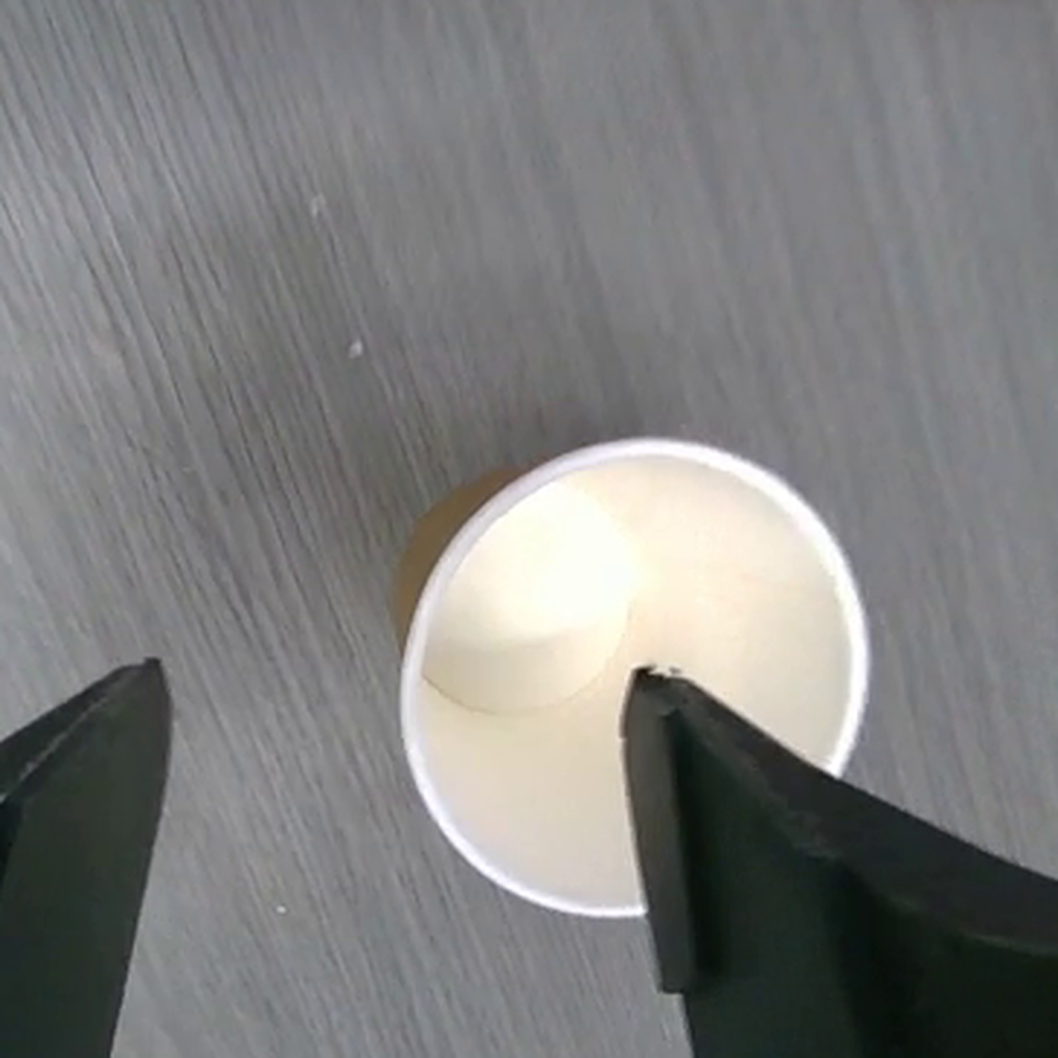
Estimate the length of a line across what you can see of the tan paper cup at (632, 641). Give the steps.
Real size ≈ 8.6 cm
Endpoints: (419, 793), (812, 514)
Size in pixels = √((812 - 419)² + (793 - 514)²) = 482 px
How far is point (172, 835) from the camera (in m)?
0.287
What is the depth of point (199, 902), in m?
0.291
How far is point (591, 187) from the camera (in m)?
0.280
